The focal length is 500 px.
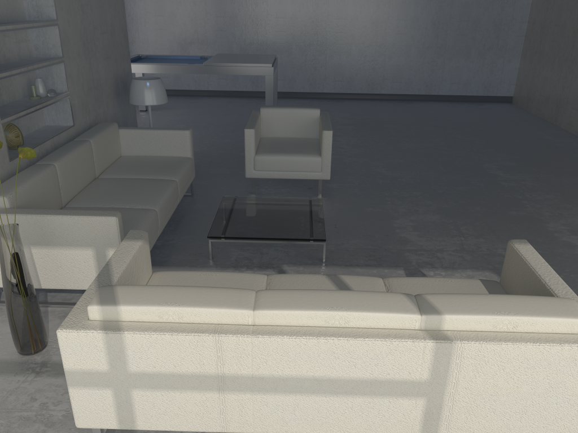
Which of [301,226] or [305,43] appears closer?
[301,226]

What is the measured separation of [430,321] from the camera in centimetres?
169

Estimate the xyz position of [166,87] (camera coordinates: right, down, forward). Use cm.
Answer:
(-214, -226, 874)

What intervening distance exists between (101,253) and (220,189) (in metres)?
2.04

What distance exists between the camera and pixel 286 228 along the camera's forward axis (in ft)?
11.1

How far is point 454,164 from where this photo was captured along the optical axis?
17.7ft

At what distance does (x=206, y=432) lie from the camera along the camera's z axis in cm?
202

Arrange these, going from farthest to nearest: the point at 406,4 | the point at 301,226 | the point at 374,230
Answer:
the point at 406,4
the point at 374,230
the point at 301,226

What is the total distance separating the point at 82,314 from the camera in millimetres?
1748

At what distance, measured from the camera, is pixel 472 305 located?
1726 millimetres

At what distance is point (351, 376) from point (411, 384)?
208mm

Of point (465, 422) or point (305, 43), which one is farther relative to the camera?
point (305, 43)

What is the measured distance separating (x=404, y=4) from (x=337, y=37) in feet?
3.90

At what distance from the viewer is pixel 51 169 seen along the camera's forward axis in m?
3.05

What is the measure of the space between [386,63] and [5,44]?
644 centimetres

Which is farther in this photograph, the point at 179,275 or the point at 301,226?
the point at 301,226

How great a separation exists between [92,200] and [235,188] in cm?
156

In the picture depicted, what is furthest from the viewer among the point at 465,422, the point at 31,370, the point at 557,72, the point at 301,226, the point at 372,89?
the point at 372,89

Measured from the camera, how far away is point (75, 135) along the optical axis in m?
3.89

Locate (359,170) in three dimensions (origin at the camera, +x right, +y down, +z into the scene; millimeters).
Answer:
(723, -473, 5147)

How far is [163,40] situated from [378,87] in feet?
12.3

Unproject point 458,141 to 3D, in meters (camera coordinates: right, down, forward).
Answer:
(2.12, -0.95, 6.28)

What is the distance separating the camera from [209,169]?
16.7 feet
